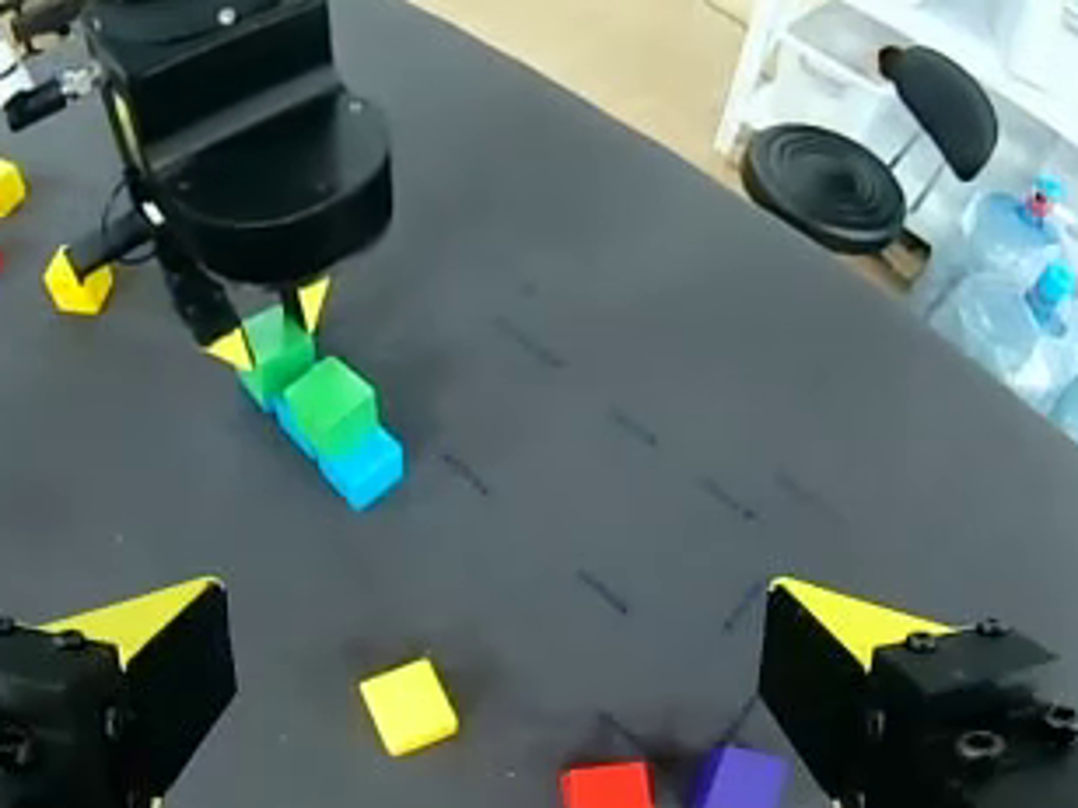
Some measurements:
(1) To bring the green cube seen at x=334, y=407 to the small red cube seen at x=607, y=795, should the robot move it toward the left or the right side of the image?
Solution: Right.
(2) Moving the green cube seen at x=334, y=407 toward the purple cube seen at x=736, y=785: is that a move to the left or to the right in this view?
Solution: Right.
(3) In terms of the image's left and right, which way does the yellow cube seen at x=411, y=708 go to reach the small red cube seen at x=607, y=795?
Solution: Right.
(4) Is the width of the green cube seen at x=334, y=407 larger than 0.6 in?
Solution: Yes.
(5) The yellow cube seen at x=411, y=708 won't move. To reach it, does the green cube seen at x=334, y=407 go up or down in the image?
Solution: Down.
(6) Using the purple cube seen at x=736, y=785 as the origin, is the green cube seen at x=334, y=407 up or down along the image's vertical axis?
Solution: Up.
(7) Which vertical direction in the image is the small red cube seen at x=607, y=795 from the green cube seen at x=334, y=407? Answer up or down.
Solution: Down.
